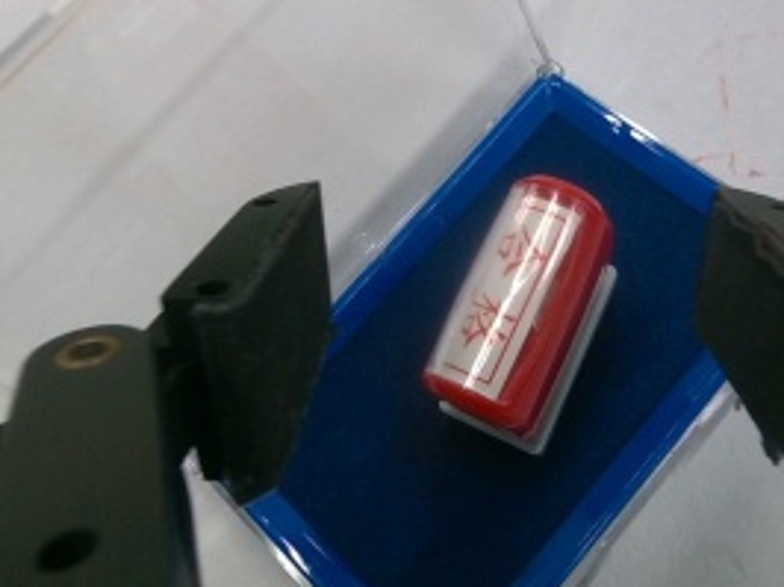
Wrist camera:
(1) Does the red cylindrical stamp seen at (537, 284) measure over 0.04 m across?
Options: No | Yes
Solution: No
(2) To land on the red cylindrical stamp seen at (537, 284), should the blue case seen at (437, 526) move up or down on screen?
Options: up | down
Solution: up
